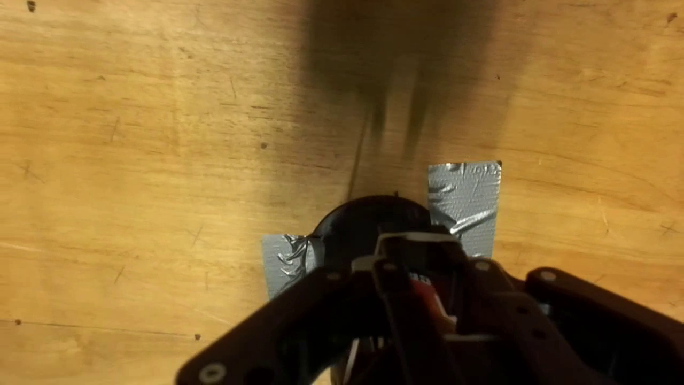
How far is the point at (567, 219) from where the picture was taken?
27.4 centimeters.
Which of these two is further from the camera: the point at (318, 196), the point at (261, 318)?
The point at (318, 196).
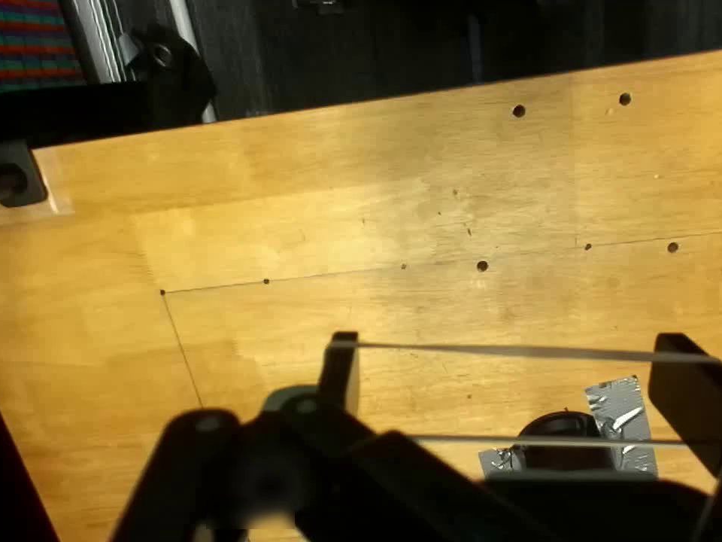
How far is the point at (388, 159) from where the picture was taken?
45.5 centimeters.
Which of these two is further from the camera: the point at (701, 248), the point at (135, 227)?
The point at (135, 227).
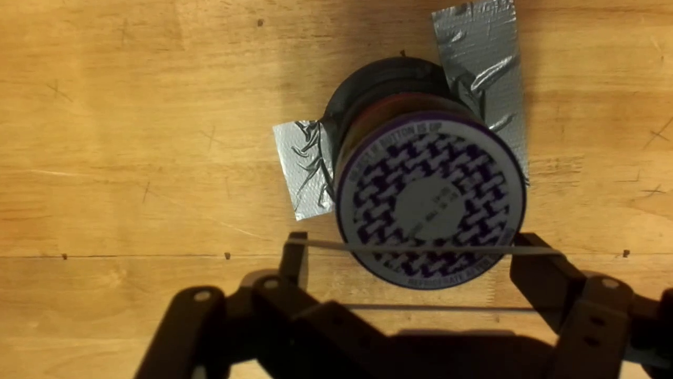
How far is the point at (155, 241) from where the picture was taken?
29.9 centimeters.
Which of these two is further from the camera: the point at (173, 147), the point at (90, 333)?
The point at (90, 333).
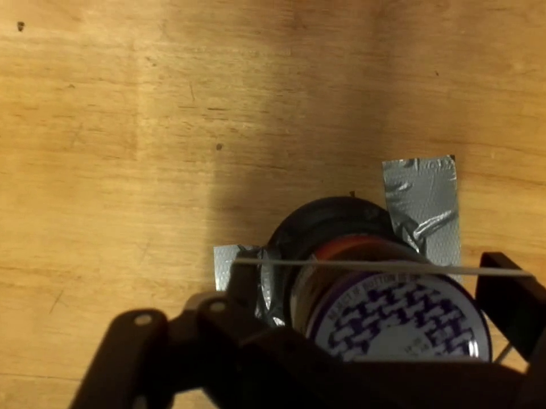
How far is the point at (137, 260) from where the picture was taken?
27.6 centimeters.
